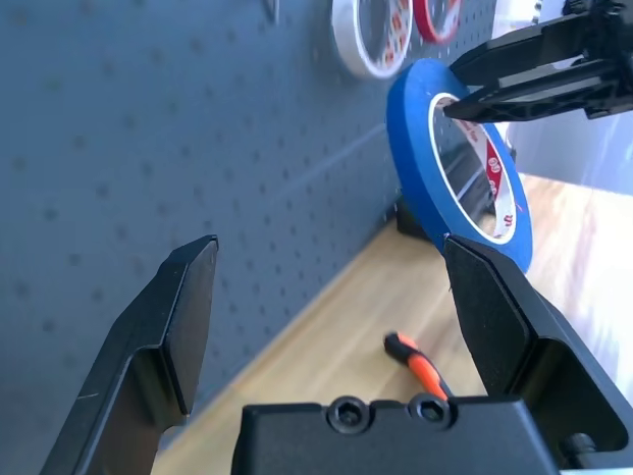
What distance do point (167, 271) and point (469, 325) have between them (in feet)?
0.269

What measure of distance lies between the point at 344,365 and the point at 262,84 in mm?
233

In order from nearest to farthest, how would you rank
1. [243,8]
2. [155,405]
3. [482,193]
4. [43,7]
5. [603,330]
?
[155,405] → [43,7] → [243,8] → [603,330] → [482,193]

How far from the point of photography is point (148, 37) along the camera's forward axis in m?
0.199

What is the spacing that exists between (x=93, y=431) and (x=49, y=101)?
0.528ft

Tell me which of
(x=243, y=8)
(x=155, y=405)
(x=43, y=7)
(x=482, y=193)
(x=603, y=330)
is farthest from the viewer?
(x=482, y=193)

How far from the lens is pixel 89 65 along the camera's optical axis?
0.181 m

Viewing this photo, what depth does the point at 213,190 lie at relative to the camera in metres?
0.259

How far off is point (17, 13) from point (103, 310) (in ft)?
0.458

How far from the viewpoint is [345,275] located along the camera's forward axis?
43.8cm

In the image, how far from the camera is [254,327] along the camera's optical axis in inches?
13.16

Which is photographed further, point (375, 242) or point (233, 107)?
point (375, 242)

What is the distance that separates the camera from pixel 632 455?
6.1 cm

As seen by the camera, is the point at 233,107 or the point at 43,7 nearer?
the point at 43,7

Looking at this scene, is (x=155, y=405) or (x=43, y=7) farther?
(x=43, y=7)

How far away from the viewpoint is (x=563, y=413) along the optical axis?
80mm

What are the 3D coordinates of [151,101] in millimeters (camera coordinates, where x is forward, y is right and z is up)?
(209, -86, 71)

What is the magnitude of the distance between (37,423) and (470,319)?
0.217m

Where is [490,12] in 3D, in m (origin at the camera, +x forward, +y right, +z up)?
(0.643, 0.282, 0.364)

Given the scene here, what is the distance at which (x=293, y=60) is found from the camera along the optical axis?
0.944 feet

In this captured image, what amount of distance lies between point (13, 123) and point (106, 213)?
0.182ft

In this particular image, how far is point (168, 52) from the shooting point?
0.210 m

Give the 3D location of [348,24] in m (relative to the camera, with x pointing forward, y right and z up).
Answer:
(0.301, 0.024, 0.160)
